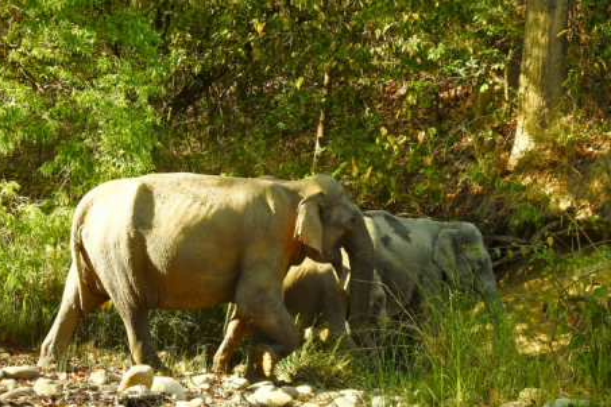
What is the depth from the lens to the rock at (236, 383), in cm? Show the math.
Edge pixels: (224, 379), (248, 387)
Real size across the line of sight ≈ 23.3 cm
Apparent size = √((248 − 224)² + (387 − 379)²) = 25 px
Focal length ≈ 1820 px
Depth = focal length × real size / apparent size = 1820 × 23.3 / 25 = 1696.2 cm
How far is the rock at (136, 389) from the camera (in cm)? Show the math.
Edge pixels: (123, 391), (151, 392)
Real size across the line of sight ≈ 23.0 cm
Apparent size = √((151 − 123)² + (392 − 391)²) = 28 px
Depth = focal length × real size / apparent size = 1820 × 23.0 / 28 = 1495.0 cm
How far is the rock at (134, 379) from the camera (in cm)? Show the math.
Edge pixels: (121, 378), (153, 378)
Real size across the line of sight ≈ 27.4 cm
Apparent size = 153 − 121 = 32 px
Depth = focal length × real size / apparent size = 1820 × 27.4 / 32 = 1558.4 cm
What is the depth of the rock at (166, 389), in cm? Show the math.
Edge pixels: (150, 387), (186, 397)
Real size across the line of sight ≈ 31.2 cm
Apparent size = √((186 − 150)² + (397 − 387)²) = 37 px
Depth = focal length × real size / apparent size = 1820 × 31.2 / 37 = 1534.7 cm
